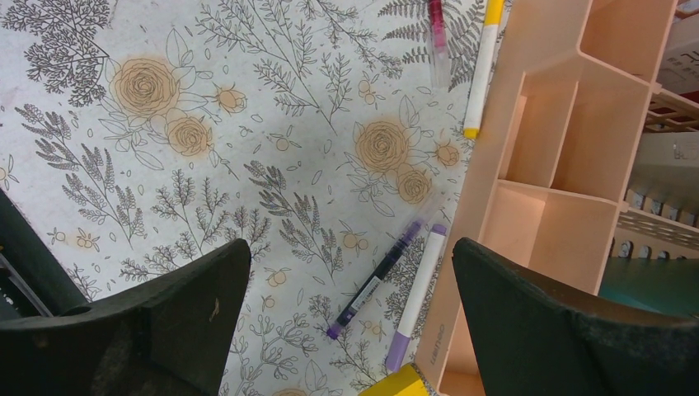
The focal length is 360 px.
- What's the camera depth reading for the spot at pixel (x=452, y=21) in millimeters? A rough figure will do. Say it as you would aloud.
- two hundred eighty-eight millimetres
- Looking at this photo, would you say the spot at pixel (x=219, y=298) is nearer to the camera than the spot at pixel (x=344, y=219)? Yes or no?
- yes
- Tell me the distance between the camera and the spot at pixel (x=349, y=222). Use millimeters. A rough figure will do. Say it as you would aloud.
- two hundred seventy-eight millimetres
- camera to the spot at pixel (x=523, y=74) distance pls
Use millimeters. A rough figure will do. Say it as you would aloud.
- two hundred fifty-eight millimetres
